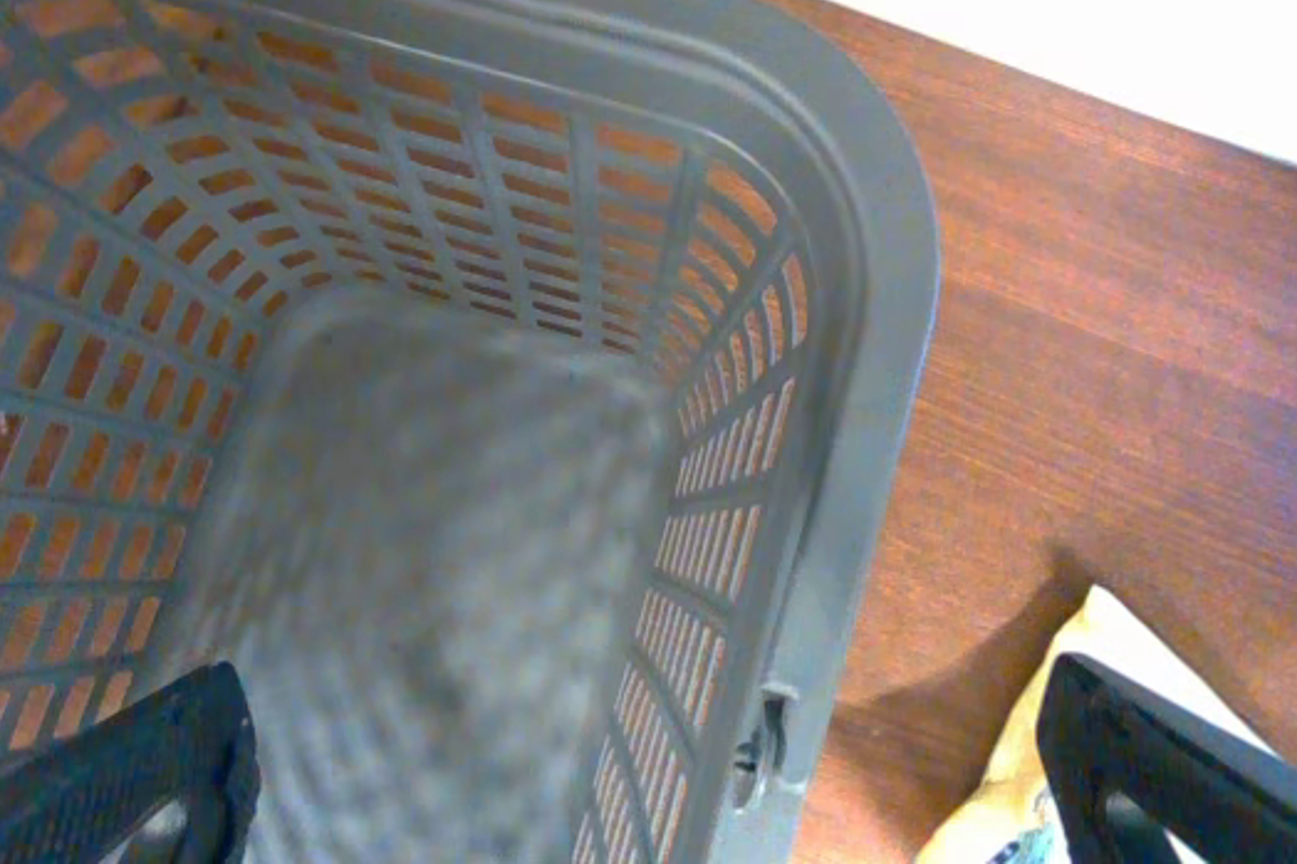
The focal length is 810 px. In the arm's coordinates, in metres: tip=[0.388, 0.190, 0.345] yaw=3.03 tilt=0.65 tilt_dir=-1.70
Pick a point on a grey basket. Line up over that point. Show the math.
Grey basket: pixel (397, 278)
Where the gripper would land: (639, 607)
Offset right in the picture: about -0.128 m
Offset up in the picture: about 0.165 m
Picture right, in the arm's axes = (cos(yaw), sin(yaw)) = (cos(3.03), sin(3.03)) = (-0.994, 0.111)
Picture up, in the arm's axes = (-sin(yaw), cos(yaw)) = (-0.111, -0.994)
Move = offset right * picture right + offset up * picture up = -0.128 * (-0.994, 0.111) + 0.165 * (-0.111, -0.994) = (0.109, -0.178) m
New position = tip + move = (0.388, 0.190) + (0.109, -0.178) = (0.497, 0.012) m
Length of the move = sqrt(0.109^2 + (-0.178)^2) = 0.209 m
Lined up already (within 0.02 m)? 0.209 >= 0.02, so no
